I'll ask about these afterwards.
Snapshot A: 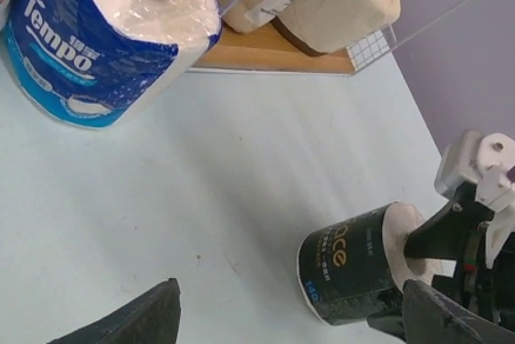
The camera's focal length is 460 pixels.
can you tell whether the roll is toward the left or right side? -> Left
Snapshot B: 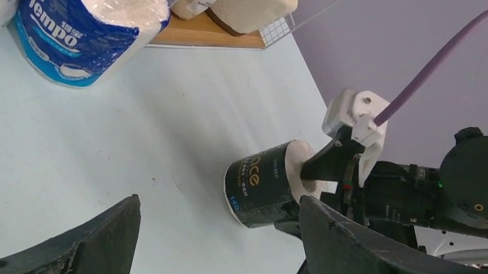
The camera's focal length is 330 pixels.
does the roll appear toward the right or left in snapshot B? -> Left
